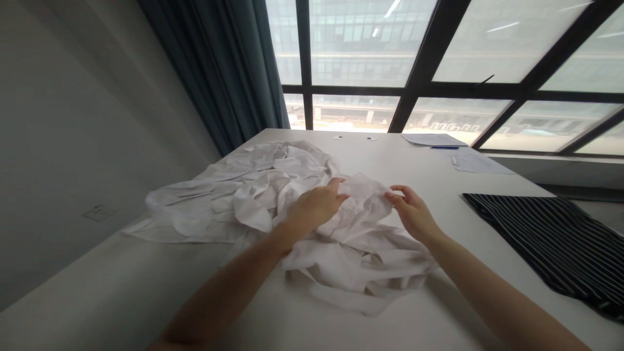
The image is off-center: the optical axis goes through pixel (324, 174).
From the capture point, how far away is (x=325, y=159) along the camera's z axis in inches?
25.09

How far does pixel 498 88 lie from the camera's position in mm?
1107

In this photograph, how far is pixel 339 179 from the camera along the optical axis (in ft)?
0.92

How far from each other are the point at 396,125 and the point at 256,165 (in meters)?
1.26

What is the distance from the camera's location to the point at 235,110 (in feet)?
3.76

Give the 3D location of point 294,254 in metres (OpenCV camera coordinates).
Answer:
(-0.041, 0.145, 0.208)

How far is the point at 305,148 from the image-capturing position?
0.67 metres

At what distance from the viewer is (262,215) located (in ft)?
1.04

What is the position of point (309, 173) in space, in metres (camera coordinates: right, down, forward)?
(-0.051, -0.009, 0.516)

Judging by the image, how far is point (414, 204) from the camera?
266 mm

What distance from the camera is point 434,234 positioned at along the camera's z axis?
0.23 metres

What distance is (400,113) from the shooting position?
1257 millimetres

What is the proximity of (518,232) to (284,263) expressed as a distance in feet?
1.73

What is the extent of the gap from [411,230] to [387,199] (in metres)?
0.08

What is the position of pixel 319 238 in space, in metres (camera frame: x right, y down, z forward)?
(-0.009, 0.156, 0.283)
